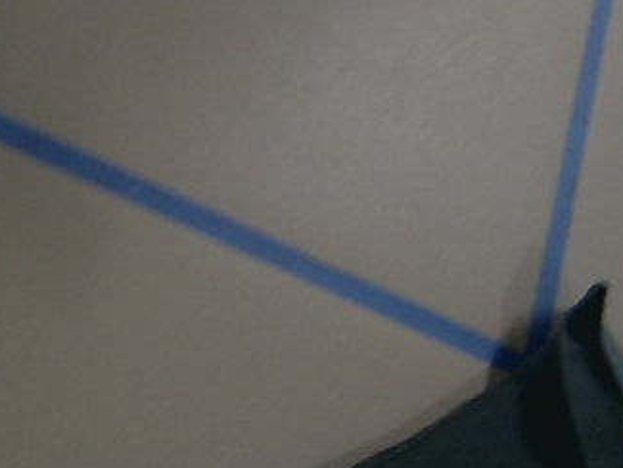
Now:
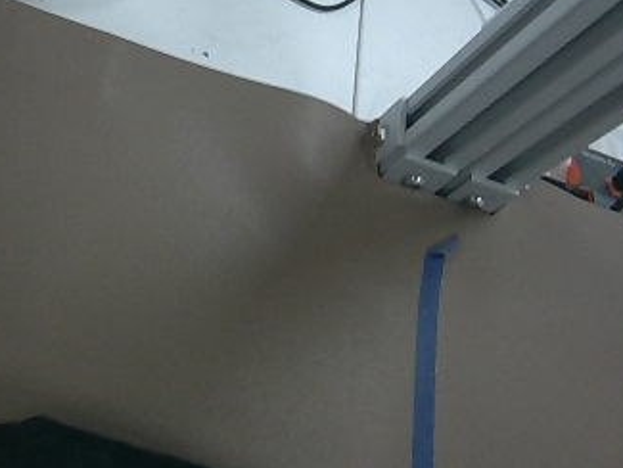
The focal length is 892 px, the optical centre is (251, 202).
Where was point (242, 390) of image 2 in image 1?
out of view
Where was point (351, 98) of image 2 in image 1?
out of view
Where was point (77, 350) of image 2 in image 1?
out of view
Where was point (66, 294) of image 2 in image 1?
out of view
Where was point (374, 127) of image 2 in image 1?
out of view
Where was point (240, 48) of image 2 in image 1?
out of view
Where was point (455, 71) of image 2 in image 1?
out of view
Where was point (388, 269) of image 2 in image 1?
out of view
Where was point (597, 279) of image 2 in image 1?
out of view
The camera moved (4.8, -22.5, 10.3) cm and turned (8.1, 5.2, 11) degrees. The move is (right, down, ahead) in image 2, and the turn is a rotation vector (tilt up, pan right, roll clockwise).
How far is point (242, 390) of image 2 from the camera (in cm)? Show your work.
Match in image 1: out of view, so can't triangulate
Estimated depth ≈ 33.9 cm
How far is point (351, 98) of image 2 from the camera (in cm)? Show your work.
Match in image 1: out of view, so can't triangulate
Estimated depth ≈ 56.3 cm
